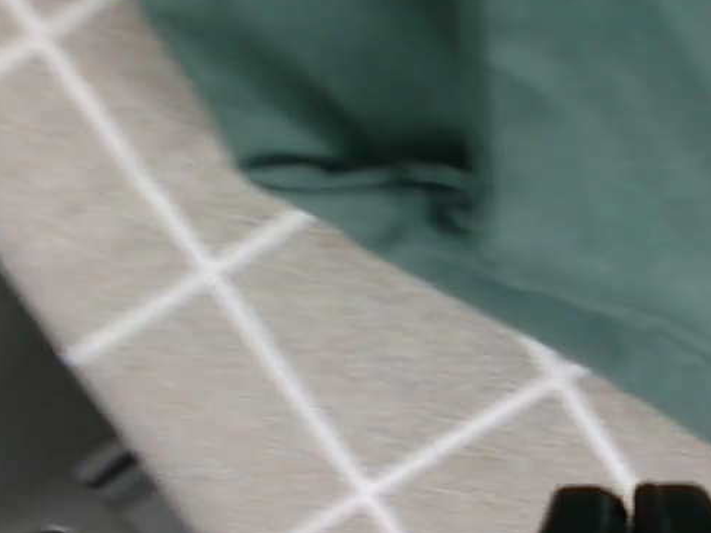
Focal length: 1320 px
**Question:** How far is the surface at (284, 3) from me, looking through this camera in centimetres? No need to be exact.
**Answer:** Roughly 22 cm

**Question:** For this image, determine the depth of the surface at (261, 201). (Unit: centimetres) No need to be exact.
**Answer:** Roughly 24 cm

**Question:** From this vantage point, how far off is the surface at (134, 89) in centimetres? No need to be exact.
**Answer:** Roughly 24 cm

**Question:** is the surface at (146, 452) further away than 20 cm from cam
**Answer:** Yep

**Question:** how far apart the surface at (284, 3) and the surface at (653, 428)
(Unit: centimetres) No need to be exact.
**Answer:** Roughly 10 cm

**Question:** How far back from the lens is the surface at (242, 57) in centimetres? No need to be exact.
**Answer:** Roughly 23 cm

